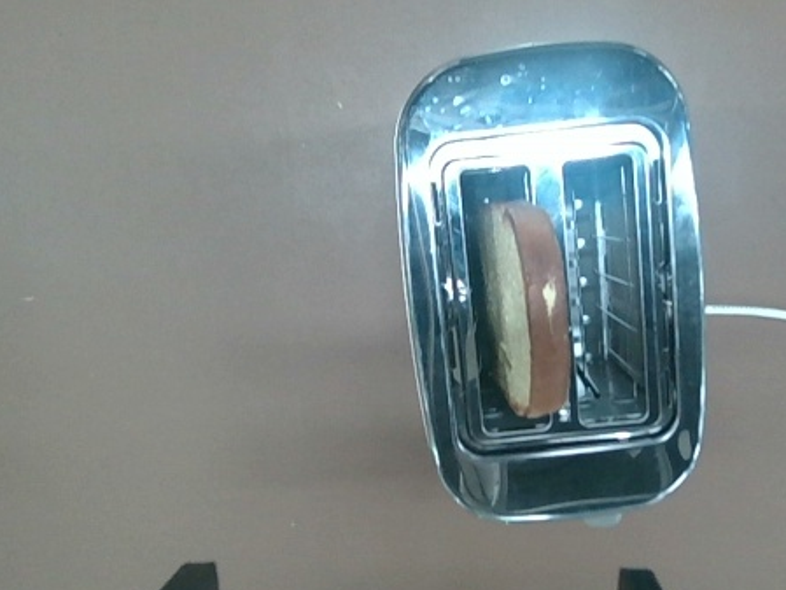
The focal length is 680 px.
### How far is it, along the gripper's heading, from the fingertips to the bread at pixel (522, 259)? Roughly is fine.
6 in.

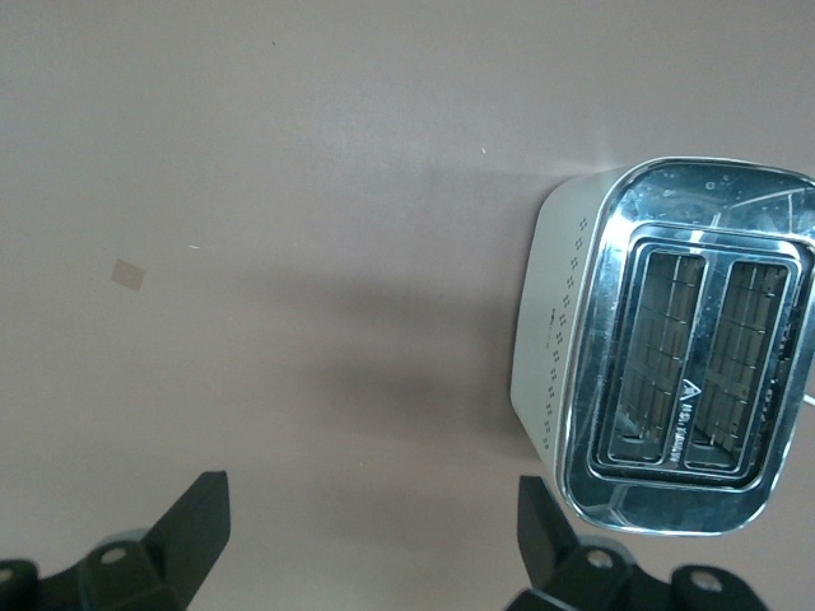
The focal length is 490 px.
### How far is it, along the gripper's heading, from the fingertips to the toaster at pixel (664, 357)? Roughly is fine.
7 in.

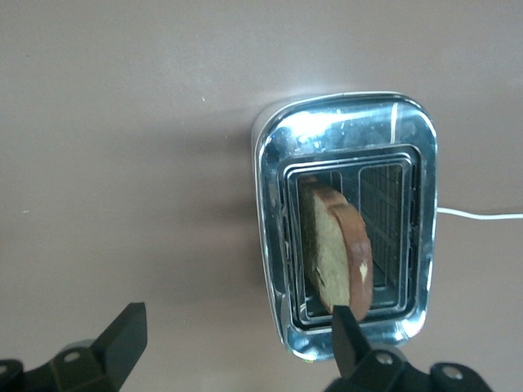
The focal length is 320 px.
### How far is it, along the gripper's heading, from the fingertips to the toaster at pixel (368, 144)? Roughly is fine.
4 in.

